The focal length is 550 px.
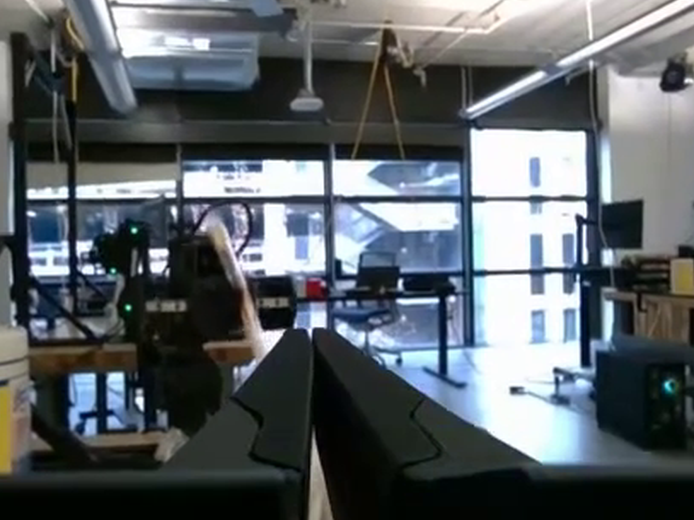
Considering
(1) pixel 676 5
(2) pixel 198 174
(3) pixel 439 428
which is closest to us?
(3) pixel 439 428

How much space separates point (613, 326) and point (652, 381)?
0.832 meters

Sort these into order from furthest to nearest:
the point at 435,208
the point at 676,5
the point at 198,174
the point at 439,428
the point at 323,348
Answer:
the point at 435,208
the point at 198,174
the point at 676,5
the point at 323,348
the point at 439,428

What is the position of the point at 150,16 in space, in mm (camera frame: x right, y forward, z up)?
(-1331, 3634, 1662)

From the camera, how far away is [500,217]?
17.555 feet

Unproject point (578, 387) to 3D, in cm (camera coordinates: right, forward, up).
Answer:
(160.7, 416.6, -90.0)

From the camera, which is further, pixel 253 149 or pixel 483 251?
pixel 483 251

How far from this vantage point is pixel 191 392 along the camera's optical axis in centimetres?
72.2

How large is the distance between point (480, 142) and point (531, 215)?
82.7 cm

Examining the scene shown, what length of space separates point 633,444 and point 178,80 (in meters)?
3.980

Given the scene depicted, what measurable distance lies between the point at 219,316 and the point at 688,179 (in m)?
5.940

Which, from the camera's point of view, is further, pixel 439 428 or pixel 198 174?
pixel 198 174

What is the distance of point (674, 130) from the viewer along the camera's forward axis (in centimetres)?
551.3

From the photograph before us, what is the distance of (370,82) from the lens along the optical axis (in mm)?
5045

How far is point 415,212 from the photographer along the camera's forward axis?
5189mm

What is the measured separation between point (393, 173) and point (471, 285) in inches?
49.36

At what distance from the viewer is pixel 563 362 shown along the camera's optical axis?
15.825 ft

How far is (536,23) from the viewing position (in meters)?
4.497

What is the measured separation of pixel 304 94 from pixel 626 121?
297.7cm

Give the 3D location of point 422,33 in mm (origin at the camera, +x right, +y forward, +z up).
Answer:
(578, 4536, 1796)

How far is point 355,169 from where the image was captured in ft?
16.561

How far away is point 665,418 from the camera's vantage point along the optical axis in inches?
123.89

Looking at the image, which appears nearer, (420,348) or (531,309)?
(420,348)
